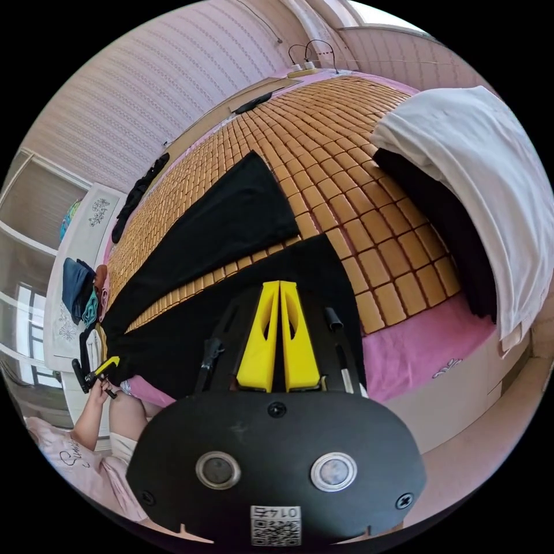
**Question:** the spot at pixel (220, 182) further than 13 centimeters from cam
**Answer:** yep

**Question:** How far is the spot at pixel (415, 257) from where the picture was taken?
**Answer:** 13.0 centimeters

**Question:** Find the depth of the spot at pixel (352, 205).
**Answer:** 17.1 centimeters

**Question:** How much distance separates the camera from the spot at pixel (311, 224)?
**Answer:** 19.0 centimeters

